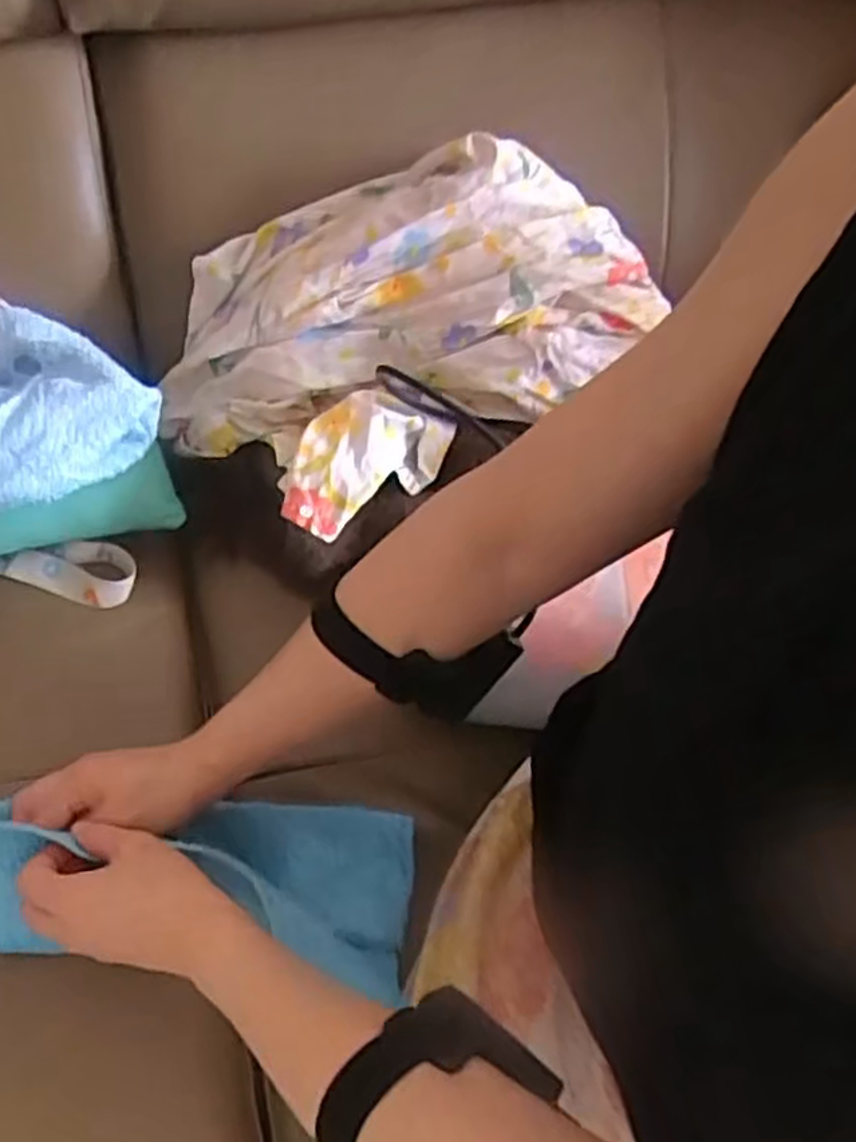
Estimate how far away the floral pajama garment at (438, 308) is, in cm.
60.2
